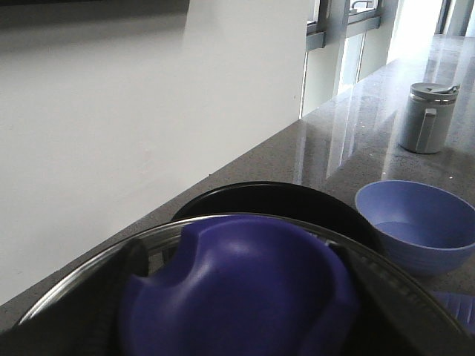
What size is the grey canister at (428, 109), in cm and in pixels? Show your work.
True span ≈ 14.0 cm
Edges: (418, 153), (435, 84)
Span in the image = sqrt((435 - 418)^2 + (153 - 84)^2) = 71 px
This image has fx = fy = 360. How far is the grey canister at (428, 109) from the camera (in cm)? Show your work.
Depth = focal length * true span / span in the image = 360 * 14.0 / 71 = 71.0 cm
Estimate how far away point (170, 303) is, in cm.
8.9
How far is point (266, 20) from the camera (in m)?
0.66
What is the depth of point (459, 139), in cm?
80.3
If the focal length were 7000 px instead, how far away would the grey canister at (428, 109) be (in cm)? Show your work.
Depth = focal length * true span / span in the image = 7000 * 14.0 / 71 = 1380.3 cm
